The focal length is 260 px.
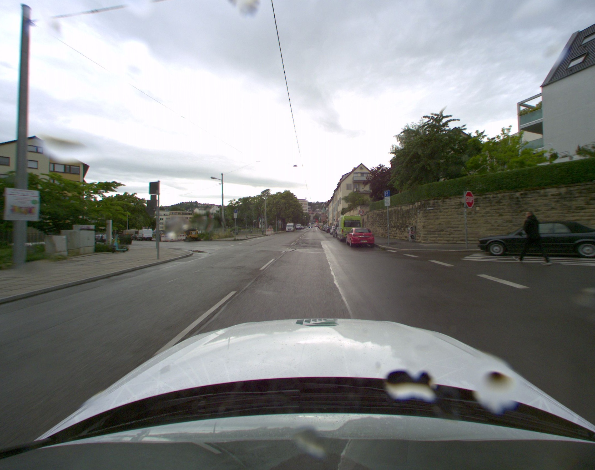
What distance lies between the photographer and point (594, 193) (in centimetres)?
1110

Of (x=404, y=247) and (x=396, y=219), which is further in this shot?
(x=396, y=219)

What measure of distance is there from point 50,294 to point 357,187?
6560cm

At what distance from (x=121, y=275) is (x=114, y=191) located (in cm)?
1445

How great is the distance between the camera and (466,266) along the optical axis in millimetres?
7814

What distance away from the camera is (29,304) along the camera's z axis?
5806 millimetres

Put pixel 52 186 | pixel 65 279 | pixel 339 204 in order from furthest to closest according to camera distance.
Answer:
pixel 339 204 > pixel 52 186 > pixel 65 279

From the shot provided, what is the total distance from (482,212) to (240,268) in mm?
14223

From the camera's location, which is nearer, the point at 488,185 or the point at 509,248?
the point at 509,248

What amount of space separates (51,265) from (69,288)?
487 centimetres

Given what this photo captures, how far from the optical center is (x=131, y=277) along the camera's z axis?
8609 millimetres

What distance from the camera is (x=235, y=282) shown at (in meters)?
7.09

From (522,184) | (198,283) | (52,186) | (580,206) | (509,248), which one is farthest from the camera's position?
(52,186)

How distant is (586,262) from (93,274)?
15457mm

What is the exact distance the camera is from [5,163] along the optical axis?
4621 centimetres

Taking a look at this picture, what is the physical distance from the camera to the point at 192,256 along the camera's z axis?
46.5ft

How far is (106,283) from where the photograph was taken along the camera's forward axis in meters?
7.85

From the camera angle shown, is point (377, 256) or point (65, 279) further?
point (377, 256)

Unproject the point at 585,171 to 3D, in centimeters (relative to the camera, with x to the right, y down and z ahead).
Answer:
(1414, -304, 1144)

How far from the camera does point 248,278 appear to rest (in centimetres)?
754

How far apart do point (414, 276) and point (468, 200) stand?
29.9ft

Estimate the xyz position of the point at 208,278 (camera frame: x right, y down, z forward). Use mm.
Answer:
(-2557, 1254, 7716)

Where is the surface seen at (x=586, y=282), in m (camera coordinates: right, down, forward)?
(6.36, 1.04, 5.25)
